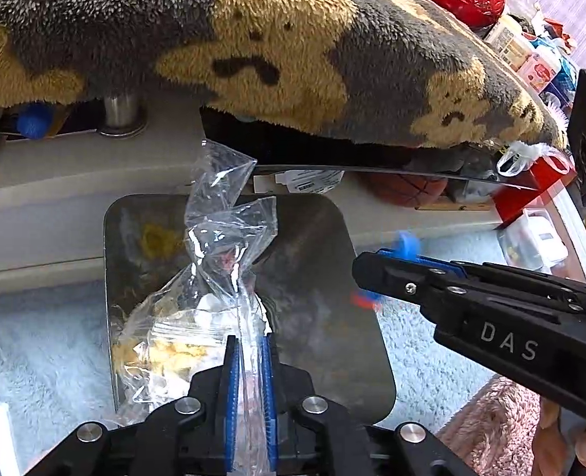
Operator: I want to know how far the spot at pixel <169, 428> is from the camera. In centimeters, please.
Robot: 5.9 cm.
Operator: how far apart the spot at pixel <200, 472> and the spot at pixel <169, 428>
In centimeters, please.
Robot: 1.3 cm.
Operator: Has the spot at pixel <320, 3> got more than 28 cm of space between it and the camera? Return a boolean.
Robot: False
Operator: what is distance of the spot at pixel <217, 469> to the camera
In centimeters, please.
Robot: 5.6 cm.
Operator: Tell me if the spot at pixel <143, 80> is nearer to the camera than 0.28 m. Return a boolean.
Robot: True
